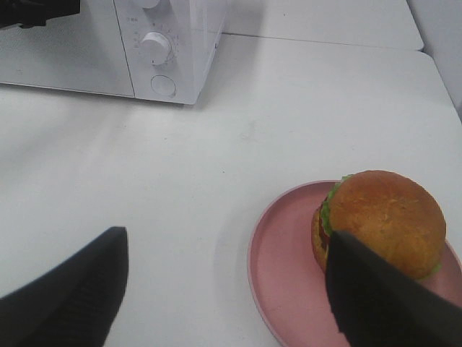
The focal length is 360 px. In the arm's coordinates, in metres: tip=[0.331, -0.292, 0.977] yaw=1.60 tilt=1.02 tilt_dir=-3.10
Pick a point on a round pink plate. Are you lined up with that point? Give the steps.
Round pink plate: pixel (285, 268)
Going straight down, the gripper lands: below the image
Offset right in the image ≈ 0.058 m
Offset up in the image ≈ 0.088 m
Image right, in the arm's axes = (cos(yaw), sin(yaw)) = (cos(1.60), sin(1.60)) = (-0.029, 1.000)
Image up, in the arm's axes = (-sin(yaw), cos(yaw)) = (-1.000, -0.029)
Move = offset right · image right + offset up · image up = 0.058 · (-0.029, 1.000) + 0.088 · (-1.000, -0.029) = (-0.090, 0.055) m
Target = tip + move = (0.331, -0.292) + (-0.090, 0.055) = (0.241, -0.237) m
Length of the move = √((-0.090)² + 0.055²) = 0.105 m
Lined up (within 0.02 m)? 0.105 ≥ 0.02, so no
